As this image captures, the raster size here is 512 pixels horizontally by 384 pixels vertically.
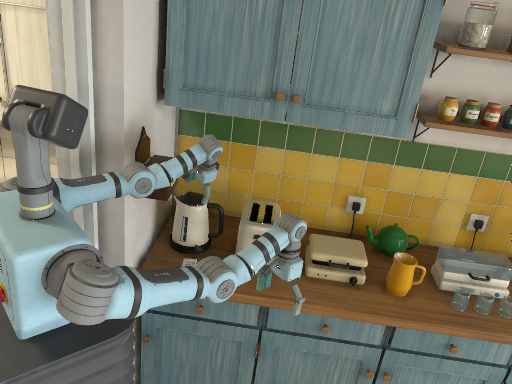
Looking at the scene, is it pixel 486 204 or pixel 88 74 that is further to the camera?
pixel 486 204

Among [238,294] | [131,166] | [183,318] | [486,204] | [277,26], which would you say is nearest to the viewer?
[131,166]

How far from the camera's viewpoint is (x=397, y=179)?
2049mm

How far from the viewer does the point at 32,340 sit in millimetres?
923

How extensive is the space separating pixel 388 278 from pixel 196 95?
102.3 cm

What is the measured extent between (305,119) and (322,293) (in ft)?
2.181

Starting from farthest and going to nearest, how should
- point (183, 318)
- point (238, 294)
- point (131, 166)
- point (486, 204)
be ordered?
point (486, 204) → point (183, 318) → point (238, 294) → point (131, 166)

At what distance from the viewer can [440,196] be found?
2.063 meters

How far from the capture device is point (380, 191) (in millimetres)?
2080

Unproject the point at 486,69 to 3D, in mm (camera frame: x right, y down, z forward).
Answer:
(945, -502, 1831)

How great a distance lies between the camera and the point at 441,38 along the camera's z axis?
179.9 centimetres

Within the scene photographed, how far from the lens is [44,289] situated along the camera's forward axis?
0.829m

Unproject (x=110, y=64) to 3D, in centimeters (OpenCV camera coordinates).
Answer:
(-42.7, -37.4, 131.1)

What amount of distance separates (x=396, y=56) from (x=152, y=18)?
0.841 m

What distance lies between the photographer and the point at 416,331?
5.553ft

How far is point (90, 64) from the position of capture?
4.184 feet

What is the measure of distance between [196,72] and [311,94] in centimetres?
42.4

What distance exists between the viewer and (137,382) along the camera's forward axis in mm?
2042

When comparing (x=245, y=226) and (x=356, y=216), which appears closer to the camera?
(x=245, y=226)

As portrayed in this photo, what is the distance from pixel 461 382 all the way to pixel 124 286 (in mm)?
1553

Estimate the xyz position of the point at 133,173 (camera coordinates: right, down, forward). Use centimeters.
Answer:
(-33.0, -5.0, 120.4)

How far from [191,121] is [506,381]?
1.680 m

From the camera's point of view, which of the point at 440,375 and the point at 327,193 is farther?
the point at 327,193
